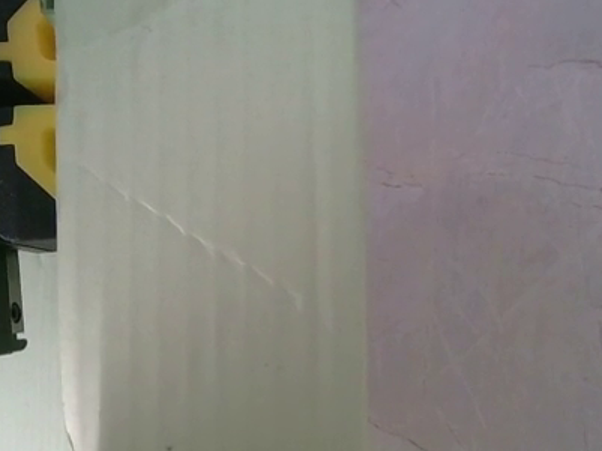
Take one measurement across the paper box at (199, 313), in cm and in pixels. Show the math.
Physical span ≈ 3.7 cm
Edges: (60, 315), (364, 311)
Span in pixels = √((364 − 60)² + (315 − 311)²) = 304 px
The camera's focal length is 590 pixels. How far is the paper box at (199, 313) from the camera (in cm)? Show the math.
Distance = focal length × physical span / span in pixels = 590 × 3.7 / 304 = 7.2 cm
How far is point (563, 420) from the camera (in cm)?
15.7
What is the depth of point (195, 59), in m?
0.073
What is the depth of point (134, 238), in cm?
7.3
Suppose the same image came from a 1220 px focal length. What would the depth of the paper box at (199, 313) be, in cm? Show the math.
Distance = focal length × physical span / span in pixels = 1220 × 3.7 / 304 = 14.8 cm
